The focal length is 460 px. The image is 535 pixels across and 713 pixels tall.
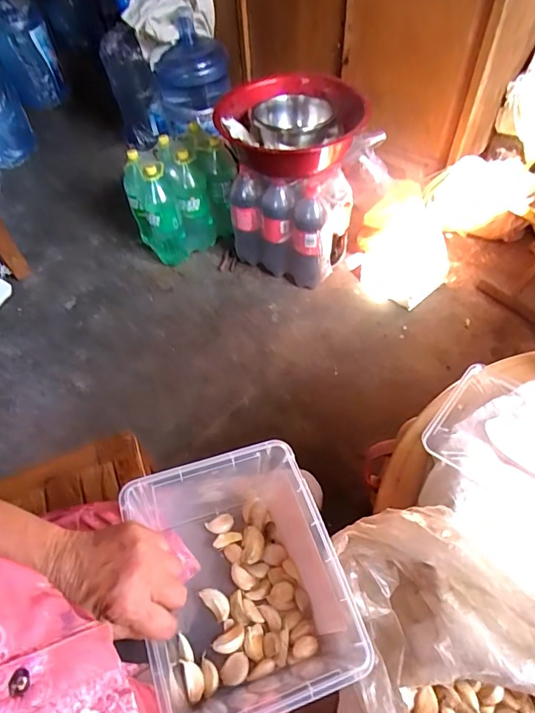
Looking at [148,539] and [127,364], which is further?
[127,364]

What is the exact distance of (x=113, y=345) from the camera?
1.23 m

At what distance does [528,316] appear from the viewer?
1.25 meters

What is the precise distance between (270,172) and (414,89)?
1.669ft

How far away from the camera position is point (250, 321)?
4.195 feet

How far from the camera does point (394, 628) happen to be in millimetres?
383

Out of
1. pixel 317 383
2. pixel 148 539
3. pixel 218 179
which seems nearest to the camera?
pixel 148 539

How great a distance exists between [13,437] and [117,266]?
0.60 meters

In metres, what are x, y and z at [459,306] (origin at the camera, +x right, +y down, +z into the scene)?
(0.529, -0.135, 1.287)

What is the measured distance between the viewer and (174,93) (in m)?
1.55

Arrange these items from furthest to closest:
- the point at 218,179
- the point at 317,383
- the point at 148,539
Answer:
the point at 218,179 → the point at 317,383 → the point at 148,539

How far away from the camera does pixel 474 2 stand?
1087 mm

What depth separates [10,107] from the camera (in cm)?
147.1

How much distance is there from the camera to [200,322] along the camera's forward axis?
1298 mm

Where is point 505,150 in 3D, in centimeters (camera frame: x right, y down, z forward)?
(69.3, -59.8, 138.8)

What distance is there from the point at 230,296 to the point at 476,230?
0.74m

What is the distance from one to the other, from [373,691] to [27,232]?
5.153ft

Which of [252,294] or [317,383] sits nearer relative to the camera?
[317,383]

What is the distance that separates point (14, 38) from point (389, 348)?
1599 millimetres

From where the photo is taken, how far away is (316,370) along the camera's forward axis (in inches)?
46.76

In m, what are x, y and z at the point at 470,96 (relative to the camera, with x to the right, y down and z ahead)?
(0.503, -0.646, 1.188)

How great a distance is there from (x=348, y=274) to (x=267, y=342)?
0.35 m

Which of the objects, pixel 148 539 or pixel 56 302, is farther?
pixel 56 302
